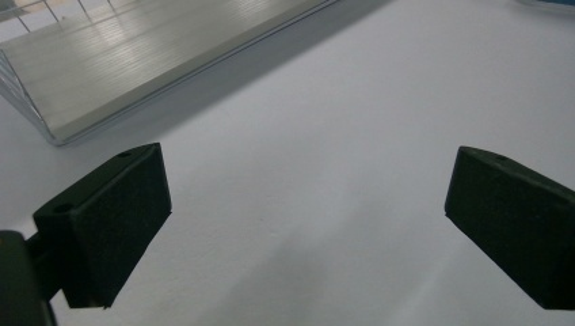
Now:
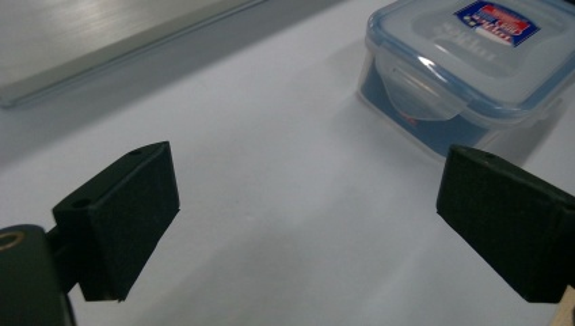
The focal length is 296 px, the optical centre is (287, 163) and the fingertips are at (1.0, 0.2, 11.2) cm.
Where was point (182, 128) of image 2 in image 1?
[211, 152]
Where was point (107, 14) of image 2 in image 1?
[140, 57]
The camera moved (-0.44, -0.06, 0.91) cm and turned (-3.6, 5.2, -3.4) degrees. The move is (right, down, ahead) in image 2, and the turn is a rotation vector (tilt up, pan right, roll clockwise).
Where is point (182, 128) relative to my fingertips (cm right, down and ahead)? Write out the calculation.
Same point in image 1: (211, 152)
Lens distortion: small
Without the rotation = (211, 152) rotated by (3.6, -5.2, 3.4) degrees = (183, 127)
Shift in x = 183 - 182 = 1 px, too small to triangulate
Estimated depth ≈ 17.2 cm
Right of the camera = (x - centre x) · depth / focal length = (182 - 287) · 17.2 / 296 = -6.1 cm
Down from the camera = (y - centre y) · depth / focal length = (128 - 163) · 17.2 / 296 = -2.0 cm
Offset = (right, down, depth) - fingertips = (-6.1, -2.0, 17.2) - (1.0, 0.2, 11.2) = (-7.1, -2.2, 6.0) cm
Between the fingers? no
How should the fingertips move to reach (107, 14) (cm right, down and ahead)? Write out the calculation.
Same point in image 1: (140, 57)
Lens distortion: small
Without the rotation = (140, 57) rotated by (3.6, -5.2, 3.4) degrees = (108, 19)
Shift in y = 19 - 14 = 5 px, too small to triangulate
Estimated depth ≈ 20.6 cm
Right of the camera ≈ -12.7 cm
Down from the camera ≈ -10.5 cm
Offset = (right, down, depth) - fingertips = (-12.7, -10.5, 20.6) - (1.0, 0.2, 11.2) = (-13.7, -10.7, 9.4) cm
Between the fingers? no
